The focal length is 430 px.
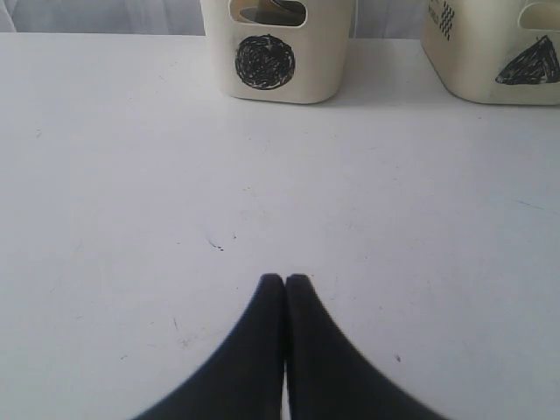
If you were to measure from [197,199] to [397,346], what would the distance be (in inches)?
7.80

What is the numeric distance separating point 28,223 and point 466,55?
0.464 m

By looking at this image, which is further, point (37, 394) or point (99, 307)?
point (99, 307)

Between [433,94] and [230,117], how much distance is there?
0.252m

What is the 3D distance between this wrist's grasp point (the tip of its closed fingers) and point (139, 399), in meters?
0.162

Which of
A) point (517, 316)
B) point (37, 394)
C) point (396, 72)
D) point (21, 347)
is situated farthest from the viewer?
point (396, 72)

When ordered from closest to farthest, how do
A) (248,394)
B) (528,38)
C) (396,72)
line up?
(248,394), (528,38), (396,72)

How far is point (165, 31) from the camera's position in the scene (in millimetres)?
739

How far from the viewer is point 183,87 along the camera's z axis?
1.770 feet

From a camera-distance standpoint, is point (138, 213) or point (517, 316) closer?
point (517, 316)

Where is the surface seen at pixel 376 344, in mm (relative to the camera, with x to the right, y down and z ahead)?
(60, 94, 266)

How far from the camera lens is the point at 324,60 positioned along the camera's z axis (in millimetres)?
467

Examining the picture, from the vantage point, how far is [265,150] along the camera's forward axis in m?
0.434

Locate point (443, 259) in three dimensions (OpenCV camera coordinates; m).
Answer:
(0.123, 0.051, 0.324)

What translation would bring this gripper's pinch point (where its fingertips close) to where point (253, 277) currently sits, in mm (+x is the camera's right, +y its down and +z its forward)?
(-19, 30, 185)

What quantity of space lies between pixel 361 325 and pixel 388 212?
0.118 m

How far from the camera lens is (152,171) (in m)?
0.403

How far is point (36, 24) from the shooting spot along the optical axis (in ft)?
2.404

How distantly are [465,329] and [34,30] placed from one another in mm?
792

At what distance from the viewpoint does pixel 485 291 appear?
30.1 centimetres

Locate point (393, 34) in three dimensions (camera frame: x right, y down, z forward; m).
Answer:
(0.185, -0.251, 0.699)

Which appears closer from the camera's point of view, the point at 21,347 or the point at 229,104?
the point at 21,347

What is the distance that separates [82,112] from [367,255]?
0.357 metres

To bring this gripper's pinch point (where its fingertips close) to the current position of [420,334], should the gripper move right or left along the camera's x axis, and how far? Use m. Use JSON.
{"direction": "right", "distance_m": 0.087}

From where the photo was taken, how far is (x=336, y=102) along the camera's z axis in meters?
0.516

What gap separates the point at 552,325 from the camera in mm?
281

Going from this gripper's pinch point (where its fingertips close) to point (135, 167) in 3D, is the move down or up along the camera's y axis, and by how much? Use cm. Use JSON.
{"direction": "up", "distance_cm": 5.4}
